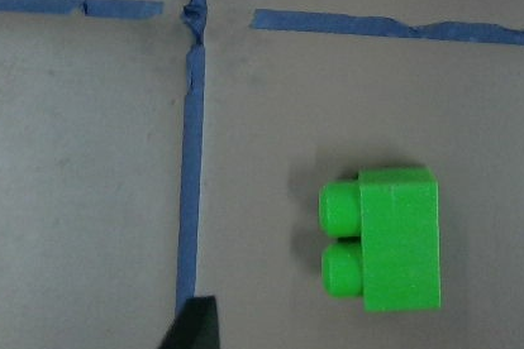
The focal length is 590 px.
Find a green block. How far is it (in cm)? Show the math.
Position in the image: (380, 215)
Endpoints: (378, 170), (381, 310)
Apparent span = √((381 - 378)² + (310 - 170)²) = 140 px
Actual span ≈ 6.7 cm
Depth = focal length · actual span / apparent span = 590 · 6.7 / 140 = 28.2 cm
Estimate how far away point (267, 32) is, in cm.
30.3
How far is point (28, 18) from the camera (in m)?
0.299
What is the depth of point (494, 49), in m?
0.307
